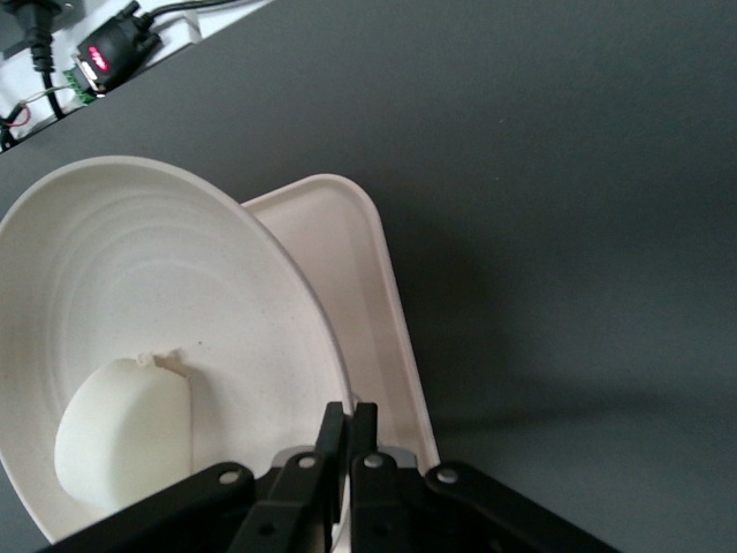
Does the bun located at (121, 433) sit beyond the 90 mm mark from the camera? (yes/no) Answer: Yes.
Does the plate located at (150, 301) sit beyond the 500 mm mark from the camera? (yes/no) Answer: No.
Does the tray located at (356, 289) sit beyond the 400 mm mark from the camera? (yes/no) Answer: No.
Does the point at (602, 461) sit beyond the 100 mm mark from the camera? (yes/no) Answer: Yes.
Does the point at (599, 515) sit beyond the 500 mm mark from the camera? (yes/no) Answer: No.
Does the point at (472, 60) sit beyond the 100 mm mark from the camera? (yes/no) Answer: Yes.
